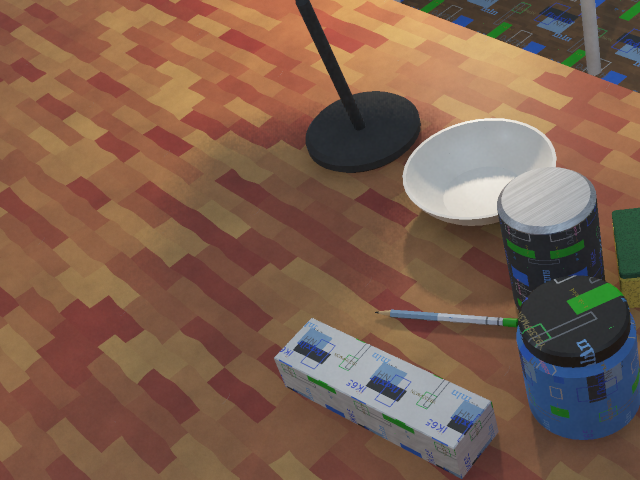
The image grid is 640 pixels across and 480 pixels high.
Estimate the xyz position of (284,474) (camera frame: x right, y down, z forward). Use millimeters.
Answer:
(-27, 178, 846)

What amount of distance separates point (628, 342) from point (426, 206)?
0.932 feet

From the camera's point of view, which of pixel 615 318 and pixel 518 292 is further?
pixel 518 292

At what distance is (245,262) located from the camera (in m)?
1.031

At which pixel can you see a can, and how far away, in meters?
[549, 228], 0.812 meters

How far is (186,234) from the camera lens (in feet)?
3.550

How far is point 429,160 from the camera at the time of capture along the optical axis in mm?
1037

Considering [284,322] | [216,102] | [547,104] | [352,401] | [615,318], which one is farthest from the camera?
[216,102]

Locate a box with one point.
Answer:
(389,396)

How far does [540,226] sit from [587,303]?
74 mm

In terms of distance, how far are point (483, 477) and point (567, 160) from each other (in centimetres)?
34.9

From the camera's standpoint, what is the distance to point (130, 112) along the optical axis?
4.148 feet

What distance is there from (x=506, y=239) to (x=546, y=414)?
13.7 cm

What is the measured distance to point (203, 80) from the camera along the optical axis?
4.185 feet

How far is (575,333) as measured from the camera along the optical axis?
0.751 meters

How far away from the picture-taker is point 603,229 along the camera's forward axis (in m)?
0.950

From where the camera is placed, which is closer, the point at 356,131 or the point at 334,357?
the point at 334,357

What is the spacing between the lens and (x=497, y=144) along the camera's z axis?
103.9 centimetres

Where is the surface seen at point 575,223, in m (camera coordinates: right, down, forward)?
(0.186, -0.012, 0.811)
